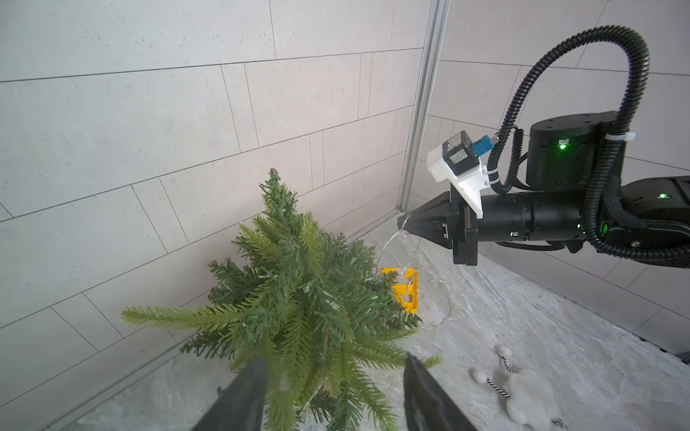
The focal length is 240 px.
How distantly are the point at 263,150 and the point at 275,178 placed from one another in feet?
0.946

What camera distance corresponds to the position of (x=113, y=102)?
0.320 meters

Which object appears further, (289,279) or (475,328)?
(475,328)

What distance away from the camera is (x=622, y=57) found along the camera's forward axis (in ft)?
1.440

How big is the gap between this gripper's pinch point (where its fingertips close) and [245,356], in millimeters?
120

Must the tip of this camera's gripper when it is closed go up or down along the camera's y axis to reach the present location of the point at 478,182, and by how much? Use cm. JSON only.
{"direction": "up", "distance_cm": 9.6}

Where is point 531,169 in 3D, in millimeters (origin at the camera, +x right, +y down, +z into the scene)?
(215, -57, 264)

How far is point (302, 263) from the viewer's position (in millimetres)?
217

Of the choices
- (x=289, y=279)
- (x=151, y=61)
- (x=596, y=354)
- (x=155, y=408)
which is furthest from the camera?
(x=596, y=354)

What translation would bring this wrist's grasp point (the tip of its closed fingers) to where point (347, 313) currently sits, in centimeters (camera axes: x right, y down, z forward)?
(1.1, 2.8, 13.3)

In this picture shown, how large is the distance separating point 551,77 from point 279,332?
27.80 inches

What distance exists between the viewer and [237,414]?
0.066m

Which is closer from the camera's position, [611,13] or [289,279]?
[289,279]

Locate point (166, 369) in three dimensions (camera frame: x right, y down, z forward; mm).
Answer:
(-325, 260, 463)

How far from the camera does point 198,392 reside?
43.2 cm

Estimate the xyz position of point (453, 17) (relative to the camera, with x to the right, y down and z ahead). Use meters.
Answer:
(0.294, -0.484, 0.599)

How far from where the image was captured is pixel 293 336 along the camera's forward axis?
0.197 metres

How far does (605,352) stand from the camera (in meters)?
0.487

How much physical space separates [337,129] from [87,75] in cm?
41.7

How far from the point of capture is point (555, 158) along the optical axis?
9.49 inches

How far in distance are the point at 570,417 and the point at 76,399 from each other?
33.83 inches

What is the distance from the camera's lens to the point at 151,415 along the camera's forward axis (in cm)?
40.7

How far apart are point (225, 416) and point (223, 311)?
13.9cm

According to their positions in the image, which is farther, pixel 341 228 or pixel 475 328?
pixel 341 228

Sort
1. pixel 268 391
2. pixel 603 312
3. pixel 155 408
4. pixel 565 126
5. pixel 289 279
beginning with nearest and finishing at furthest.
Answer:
pixel 268 391
pixel 289 279
pixel 565 126
pixel 155 408
pixel 603 312

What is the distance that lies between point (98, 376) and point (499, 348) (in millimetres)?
768

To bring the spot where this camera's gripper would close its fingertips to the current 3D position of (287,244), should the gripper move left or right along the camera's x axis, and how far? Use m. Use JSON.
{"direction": "left", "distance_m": 0.043}
